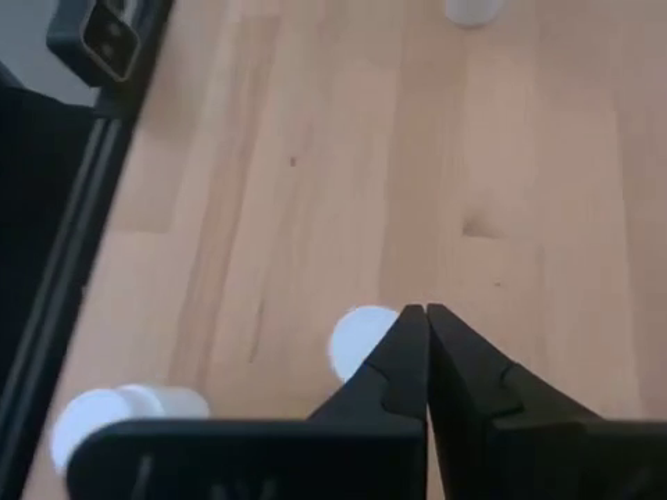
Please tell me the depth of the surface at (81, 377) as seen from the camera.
0.283 meters

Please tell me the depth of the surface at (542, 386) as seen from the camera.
0.061 meters

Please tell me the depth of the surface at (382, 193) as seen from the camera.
0.283 meters

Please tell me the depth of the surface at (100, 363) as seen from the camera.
0.284 meters

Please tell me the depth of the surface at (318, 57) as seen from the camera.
0.327 meters

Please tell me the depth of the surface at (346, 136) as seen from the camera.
0.301 meters

